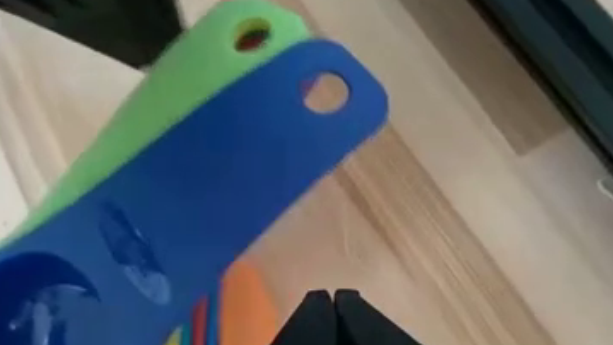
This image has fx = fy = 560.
What's nearer the camera in this picture, the point at (144, 146) or the point at (31, 166)?
the point at (144, 146)

Compute the depth of the point at (292, 151) in camera coordinates. In m, please.
0.120 m

What depth does the camera see the point at (251, 53) at? In m, please.
0.131 m

How far does the camera sit from the point at (245, 231)? In m, please.
0.117 m

Let me know the depth of the point at (432, 325). In m, please.
0.167 m

Estimate the distance between the camera and the point at (151, 4). In m, please.
0.140 m

